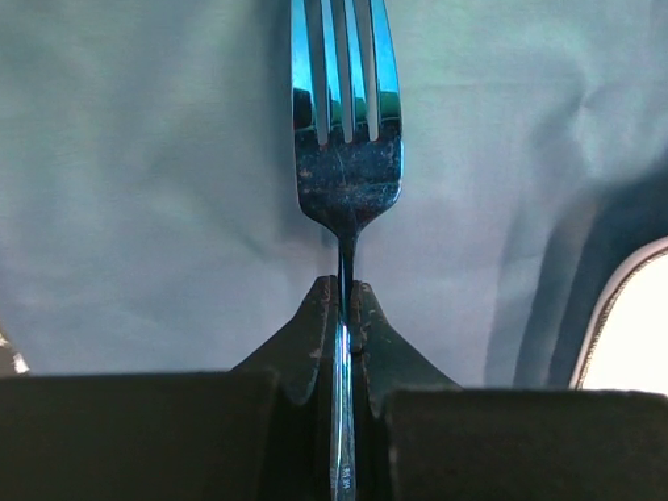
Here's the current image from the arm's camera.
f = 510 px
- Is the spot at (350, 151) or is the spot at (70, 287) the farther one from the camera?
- the spot at (70, 287)
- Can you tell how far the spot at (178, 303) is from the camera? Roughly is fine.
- 17 cm
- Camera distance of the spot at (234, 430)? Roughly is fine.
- 3 cm
